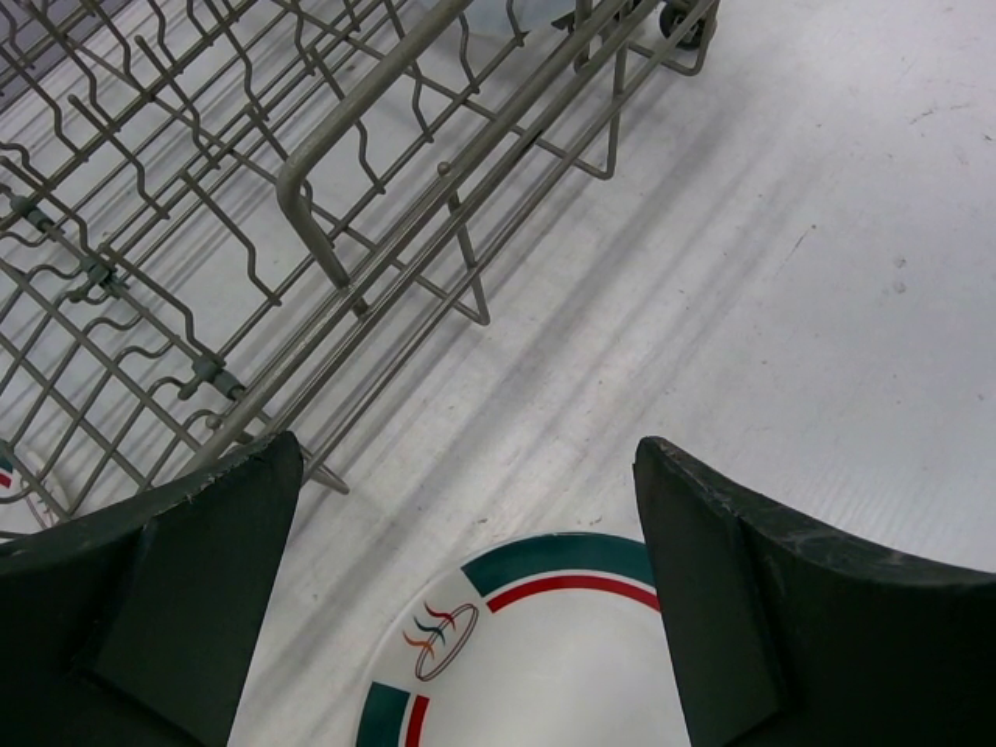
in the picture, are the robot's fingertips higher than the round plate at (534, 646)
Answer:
Yes.
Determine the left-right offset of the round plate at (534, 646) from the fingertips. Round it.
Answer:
Just about 3 centimetres right.
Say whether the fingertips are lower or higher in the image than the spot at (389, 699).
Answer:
The fingertips are higher in the image.
